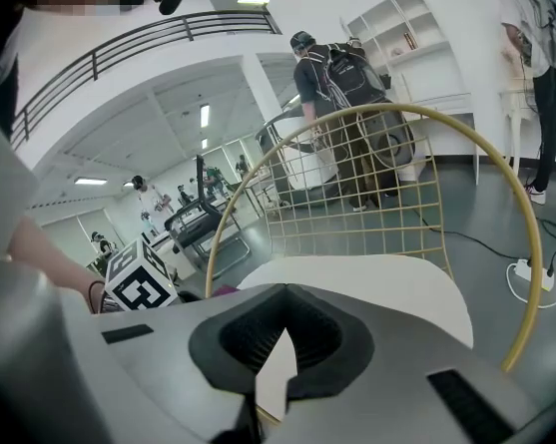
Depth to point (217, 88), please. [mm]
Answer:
~2439 mm
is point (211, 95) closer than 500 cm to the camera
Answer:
yes
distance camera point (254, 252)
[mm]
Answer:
~1454 mm
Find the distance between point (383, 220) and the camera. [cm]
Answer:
~97 cm
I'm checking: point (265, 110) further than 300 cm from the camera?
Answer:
no
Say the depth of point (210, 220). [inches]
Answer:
~49 in
